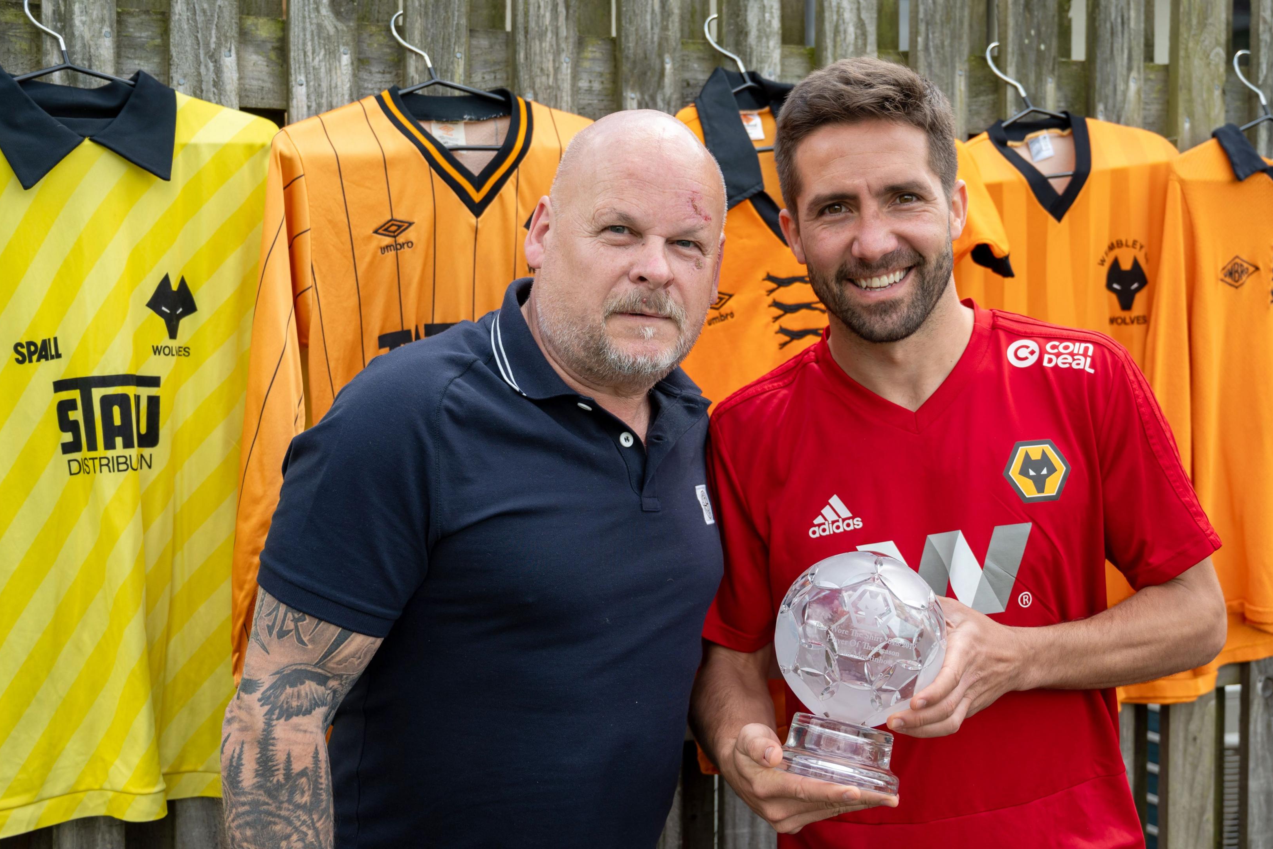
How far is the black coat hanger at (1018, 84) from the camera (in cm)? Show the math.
Edge pixels: (991, 42), (1064, 119)
Actual size: about 33.9 cm
Apparent size = sqrt((1064 - 991)^2 + (119 - 42)^2) = 106 px
Focal length: about 1000 px
Distance = focal length * actual size / apparent size = 1000 * 33.9 / 106 = 319.8 cm
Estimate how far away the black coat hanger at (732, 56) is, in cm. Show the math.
Edge pixels: (708, 16), (746, 88)
Actual size: about 23.7 cm
Apparent size = sqrt((746 - 708)^2 + (88 - 16)^2) = 81 px
Distance = focal length * actual size / apparent size = 1000 * 23.7 / 81 = 292.6 cm
